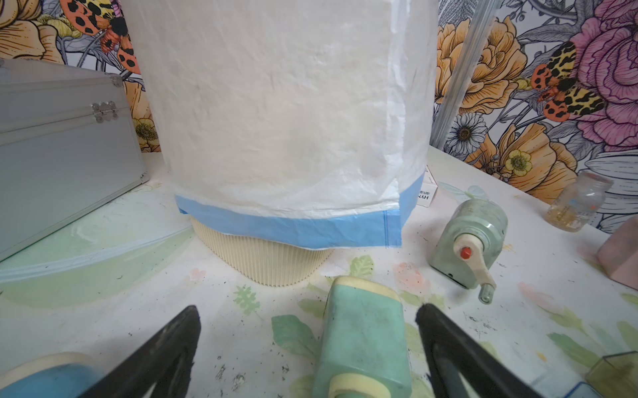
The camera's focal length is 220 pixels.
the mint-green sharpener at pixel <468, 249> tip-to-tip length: 10.2 centimeters
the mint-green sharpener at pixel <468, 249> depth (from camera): 24.0 centimeters
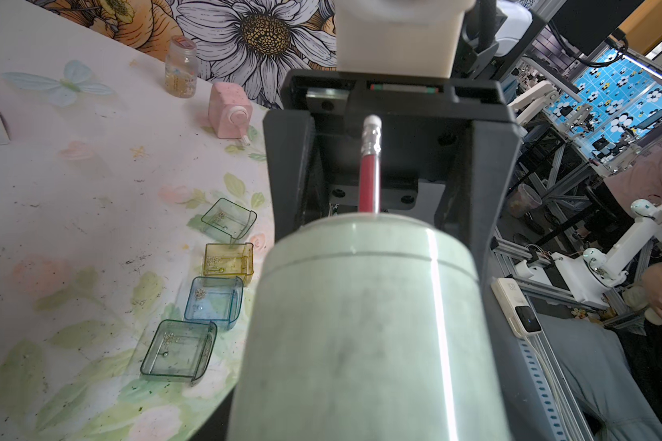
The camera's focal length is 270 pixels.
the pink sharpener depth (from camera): 47.9 centimeters
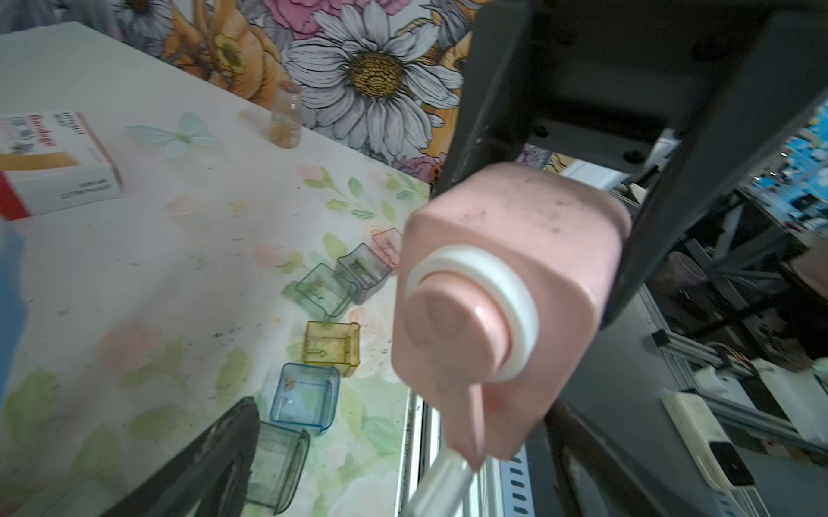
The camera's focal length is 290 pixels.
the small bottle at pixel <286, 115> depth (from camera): 48.9 centimeters
